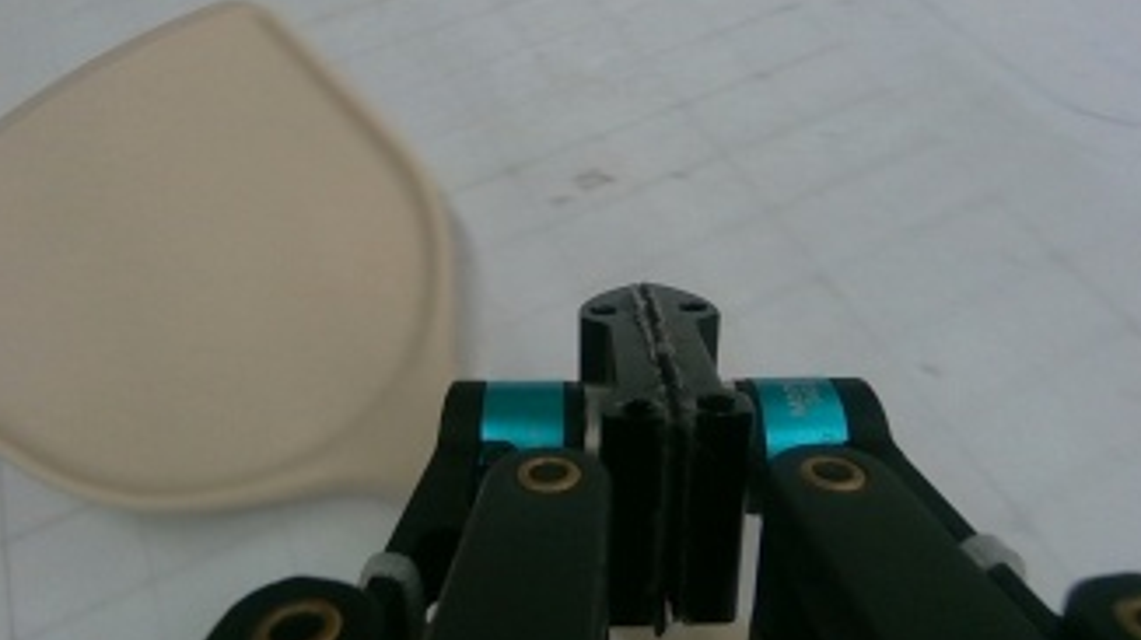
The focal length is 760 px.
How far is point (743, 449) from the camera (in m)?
0.07
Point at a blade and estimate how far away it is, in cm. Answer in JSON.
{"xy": [173, 257], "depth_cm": 17.2}
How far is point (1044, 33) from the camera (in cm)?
20.0
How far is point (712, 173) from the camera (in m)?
0.18
